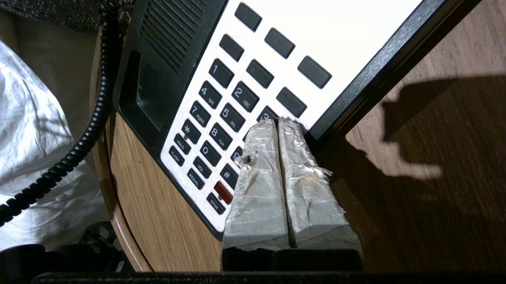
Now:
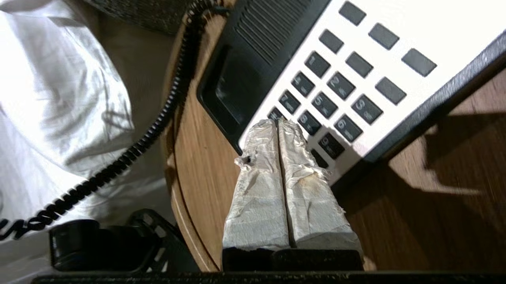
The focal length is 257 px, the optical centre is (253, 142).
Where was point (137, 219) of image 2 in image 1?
[92, 233]
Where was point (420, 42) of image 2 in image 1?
[314, 49]
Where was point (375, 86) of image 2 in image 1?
[277, 98]
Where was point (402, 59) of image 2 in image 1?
[298, 68]
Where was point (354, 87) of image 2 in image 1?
[258, 99]
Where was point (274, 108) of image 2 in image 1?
[187, 119]
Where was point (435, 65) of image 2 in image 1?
[329, 76]
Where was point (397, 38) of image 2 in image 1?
[293, 45]
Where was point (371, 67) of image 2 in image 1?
[272, 76]
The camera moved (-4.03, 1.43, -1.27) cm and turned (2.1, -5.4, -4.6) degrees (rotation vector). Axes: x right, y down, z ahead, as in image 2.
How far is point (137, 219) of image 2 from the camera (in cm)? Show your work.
Match in image 1: (92, 233)
Lens distortion: small
Without the rotation = (92, 233) rotated by (-2.1, 5.4, 4.6) degrees = (115, 227)
Disparity in x = 115 - 137 = -22 px
Pixels from centre = 115 - 253 = -138 px
Depth = (focal length · move right - pixels from centre · move ahead) / disparity = (257 · (-4.03) - (-138) · (-1.27)) / (-22) = (-1035.71 - 175.26) / (-22) = -1210.97 / (-22) = 55.0 cm
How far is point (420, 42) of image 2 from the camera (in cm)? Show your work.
Match in image 1: (314, 49)
Lens distortion: small
Without the rotation = (314, 49) rotated by (-2.1, 5.4, 4.6) degrees = (346, 63)
Disparity in x = 346 - 420 = -74 px
Pixels from centre = 346 - 253 = 93 px
Depth = (focal length · move right - pixels from centre · move ahead) / disparity = (257 · (-4.03) - 93 · (-1.27)) / (-74) = (-1035.71 - (-118.11)) / (-74) = -917.6 / (-74) = 12.4 cm
